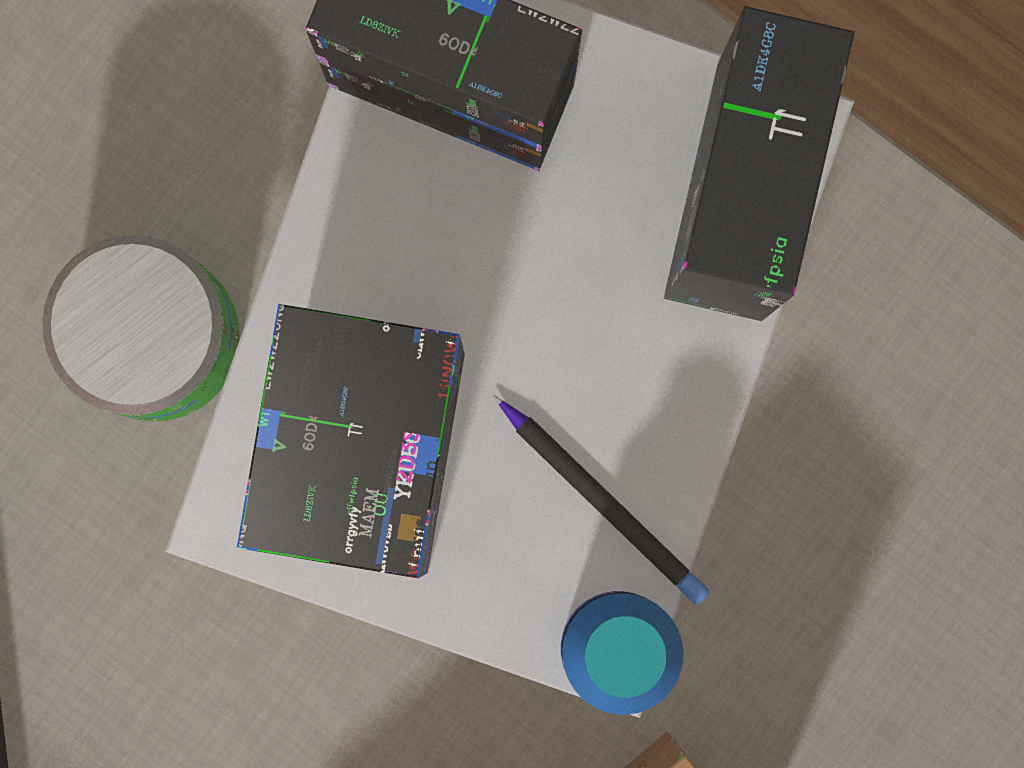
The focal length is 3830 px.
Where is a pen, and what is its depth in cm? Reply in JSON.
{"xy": [605, 504], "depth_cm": 150.0}
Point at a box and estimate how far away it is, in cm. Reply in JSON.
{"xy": [352, 441], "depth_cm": 134.5}
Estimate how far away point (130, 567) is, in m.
1.673
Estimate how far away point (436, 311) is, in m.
1.511
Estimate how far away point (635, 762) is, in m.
1.648
